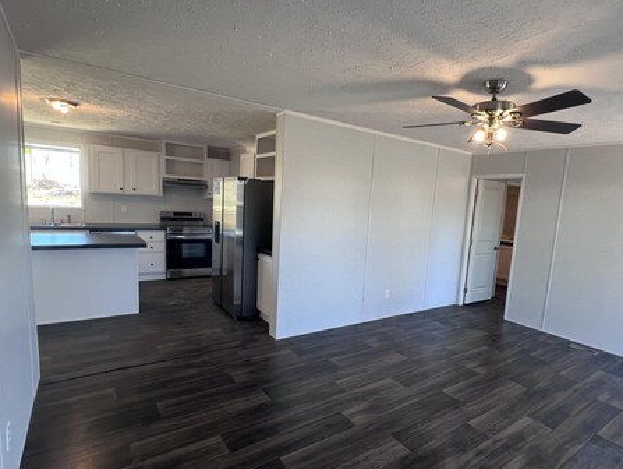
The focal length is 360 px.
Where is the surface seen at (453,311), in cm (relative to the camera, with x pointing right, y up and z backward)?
(221, -121, -522)

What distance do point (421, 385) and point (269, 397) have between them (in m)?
1.34

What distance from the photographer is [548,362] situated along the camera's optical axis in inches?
139

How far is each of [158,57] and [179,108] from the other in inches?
58.9

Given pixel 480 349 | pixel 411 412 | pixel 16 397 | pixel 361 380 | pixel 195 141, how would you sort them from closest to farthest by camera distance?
pixel 16 397 < pixel 411 412 < pixel 361 380 < pixel 480 349 < pixel 195 141

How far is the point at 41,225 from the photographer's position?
589cm

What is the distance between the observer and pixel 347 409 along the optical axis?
270cm

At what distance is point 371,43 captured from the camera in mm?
1992

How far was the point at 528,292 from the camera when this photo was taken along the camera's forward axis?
4.60 meters

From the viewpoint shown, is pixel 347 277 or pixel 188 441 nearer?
pixel 188 441

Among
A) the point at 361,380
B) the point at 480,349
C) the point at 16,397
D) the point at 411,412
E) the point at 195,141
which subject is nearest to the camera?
the point at 16,397

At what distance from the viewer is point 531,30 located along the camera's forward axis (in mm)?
1640

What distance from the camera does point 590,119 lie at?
2.94 metres

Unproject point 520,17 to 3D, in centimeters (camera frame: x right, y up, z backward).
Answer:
(95, 98, -156)

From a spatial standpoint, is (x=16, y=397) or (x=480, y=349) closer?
(x=16, y=397)

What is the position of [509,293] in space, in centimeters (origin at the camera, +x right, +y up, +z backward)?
(289, -87, -483)

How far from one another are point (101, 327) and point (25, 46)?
2.86m

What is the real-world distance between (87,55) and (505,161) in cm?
490

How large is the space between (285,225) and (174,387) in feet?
5.95

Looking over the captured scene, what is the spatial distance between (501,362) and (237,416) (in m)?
2.72

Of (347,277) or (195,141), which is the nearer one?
(347,277)

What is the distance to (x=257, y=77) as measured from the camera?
9.12 feet

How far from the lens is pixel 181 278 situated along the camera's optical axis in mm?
6699
